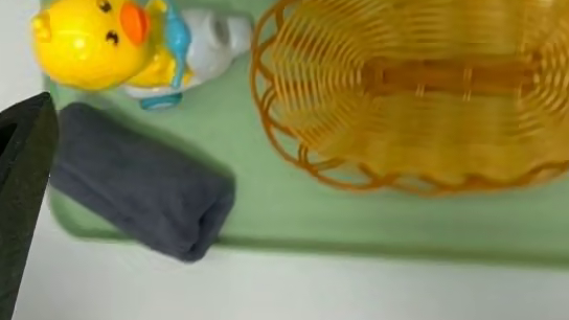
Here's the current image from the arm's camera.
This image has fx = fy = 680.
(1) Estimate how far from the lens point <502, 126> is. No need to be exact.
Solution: Roughly 33cm.
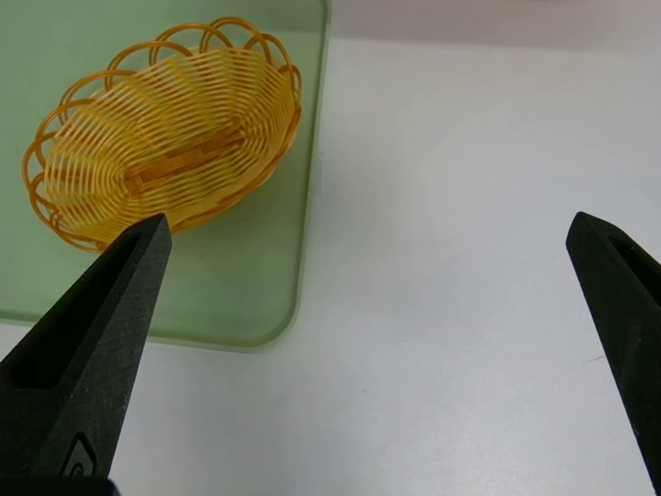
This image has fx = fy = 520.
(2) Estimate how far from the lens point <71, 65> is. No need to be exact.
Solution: Roughly 38cm.
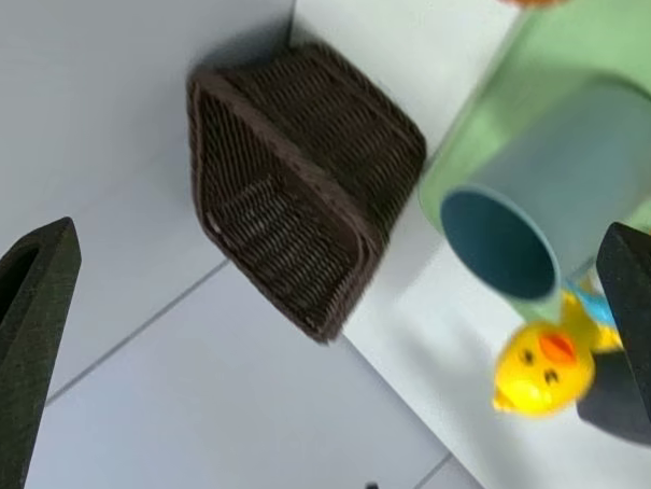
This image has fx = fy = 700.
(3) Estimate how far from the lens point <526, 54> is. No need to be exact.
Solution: Roughly 41cm.
